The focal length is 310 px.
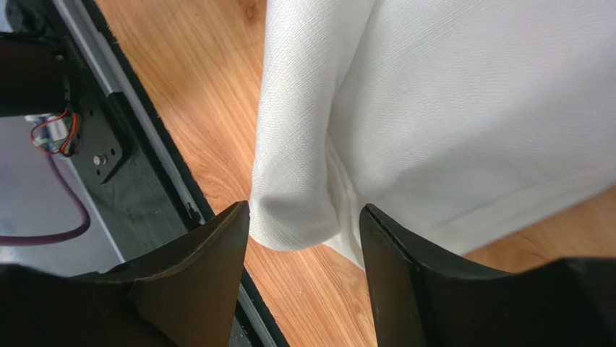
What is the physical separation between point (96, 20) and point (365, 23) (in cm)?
24.8

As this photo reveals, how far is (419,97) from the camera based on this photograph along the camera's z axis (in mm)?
140

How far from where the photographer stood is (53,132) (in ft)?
1.02

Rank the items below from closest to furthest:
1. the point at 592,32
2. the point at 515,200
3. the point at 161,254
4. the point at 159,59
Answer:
the point at 161,254 → the point at 592,32 → the point at 515,200 → the point at 159,59

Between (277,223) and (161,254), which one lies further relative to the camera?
(277,223)

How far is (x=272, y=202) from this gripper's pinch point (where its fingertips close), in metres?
0.02

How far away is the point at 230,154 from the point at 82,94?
0.17 meters

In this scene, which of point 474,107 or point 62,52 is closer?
point 474,107

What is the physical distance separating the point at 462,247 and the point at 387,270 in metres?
0.07

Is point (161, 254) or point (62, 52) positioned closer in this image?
point (161, 254)

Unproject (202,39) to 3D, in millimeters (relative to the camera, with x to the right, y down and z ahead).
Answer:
(-66, -85, 200)

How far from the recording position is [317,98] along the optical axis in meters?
0.14

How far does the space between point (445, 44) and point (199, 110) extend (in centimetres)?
15.8

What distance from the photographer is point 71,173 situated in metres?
0.33

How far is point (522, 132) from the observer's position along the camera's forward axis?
12.5cm

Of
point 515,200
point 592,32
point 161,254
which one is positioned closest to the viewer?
point 161,254

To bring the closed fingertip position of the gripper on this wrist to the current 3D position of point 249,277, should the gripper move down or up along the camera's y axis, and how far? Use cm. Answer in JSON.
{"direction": "down", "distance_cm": 6.4}

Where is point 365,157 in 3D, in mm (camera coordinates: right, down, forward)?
(32, -7, 162)

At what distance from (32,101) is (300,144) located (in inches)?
9.67

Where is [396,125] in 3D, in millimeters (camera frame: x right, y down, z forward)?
(44, -22, 149)

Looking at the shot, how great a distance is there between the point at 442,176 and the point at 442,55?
0.05 metres

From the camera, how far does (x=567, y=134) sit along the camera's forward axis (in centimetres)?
11.8

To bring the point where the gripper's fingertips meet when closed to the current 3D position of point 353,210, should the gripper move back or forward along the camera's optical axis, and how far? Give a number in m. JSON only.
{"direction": "forward", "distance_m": 0.023}

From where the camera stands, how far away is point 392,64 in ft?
0.47

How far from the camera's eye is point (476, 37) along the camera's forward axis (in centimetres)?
12.4

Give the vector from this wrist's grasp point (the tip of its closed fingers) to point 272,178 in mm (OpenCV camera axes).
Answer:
(-15, -14, 6)

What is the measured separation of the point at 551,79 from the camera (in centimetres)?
11.5
